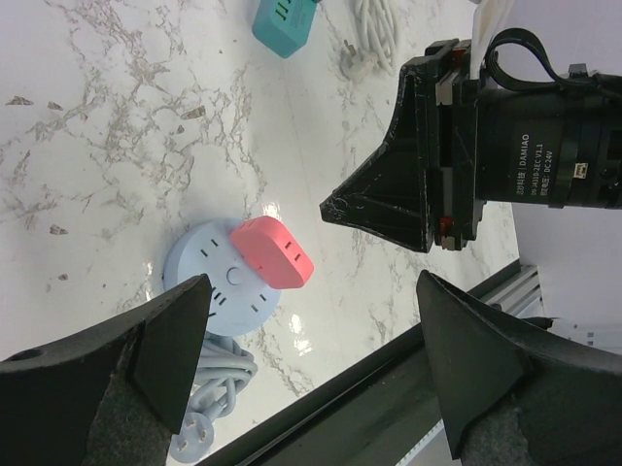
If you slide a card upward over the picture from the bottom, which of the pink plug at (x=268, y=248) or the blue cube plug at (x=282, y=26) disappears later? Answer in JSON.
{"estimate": "the blue cube plug"}
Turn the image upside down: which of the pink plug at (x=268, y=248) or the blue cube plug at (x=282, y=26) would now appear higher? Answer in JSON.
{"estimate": "the pink plug"}
